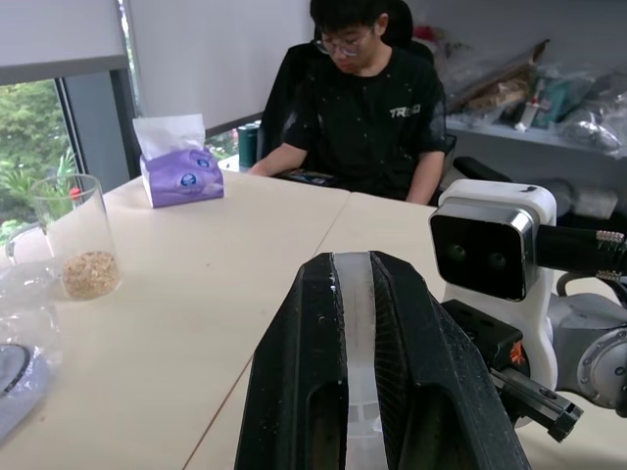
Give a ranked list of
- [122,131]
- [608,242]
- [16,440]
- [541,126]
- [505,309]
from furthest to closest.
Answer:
[541,126] > [122,131] > [16,440] > [505,309] > [608,242]

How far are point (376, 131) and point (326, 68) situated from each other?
229 mm

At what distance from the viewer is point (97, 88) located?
0.843 metres

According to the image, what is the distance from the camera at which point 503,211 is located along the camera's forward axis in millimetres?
151

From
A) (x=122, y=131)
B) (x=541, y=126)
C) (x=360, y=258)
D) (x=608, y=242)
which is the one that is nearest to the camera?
(x=360, y=258)

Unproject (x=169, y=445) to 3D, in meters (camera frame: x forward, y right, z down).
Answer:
(0.286, -0.108, 0.157)

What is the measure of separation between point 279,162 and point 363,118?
26.4cm

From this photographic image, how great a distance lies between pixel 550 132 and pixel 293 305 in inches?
63.04

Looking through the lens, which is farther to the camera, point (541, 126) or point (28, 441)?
point (541, 126)

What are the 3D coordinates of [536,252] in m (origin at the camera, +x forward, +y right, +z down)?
(0.151, 0.088, 0.006)

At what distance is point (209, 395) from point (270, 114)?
3.586 ft

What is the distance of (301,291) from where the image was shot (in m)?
0.079

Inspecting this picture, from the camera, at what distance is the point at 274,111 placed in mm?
1255

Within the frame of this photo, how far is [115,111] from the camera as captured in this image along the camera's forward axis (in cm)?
86.2

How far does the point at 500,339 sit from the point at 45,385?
1.086ft

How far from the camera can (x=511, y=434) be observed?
5.7cm

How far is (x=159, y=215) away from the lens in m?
0.590

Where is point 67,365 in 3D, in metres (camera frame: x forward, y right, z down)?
(0.344, -0.223, 0.117)

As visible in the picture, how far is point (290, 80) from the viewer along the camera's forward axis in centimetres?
118.3

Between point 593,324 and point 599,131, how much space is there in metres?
1.347

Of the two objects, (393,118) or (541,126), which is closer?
(393,118)

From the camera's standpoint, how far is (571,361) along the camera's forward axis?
0.216 metres

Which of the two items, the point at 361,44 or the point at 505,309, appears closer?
the point at 505,309
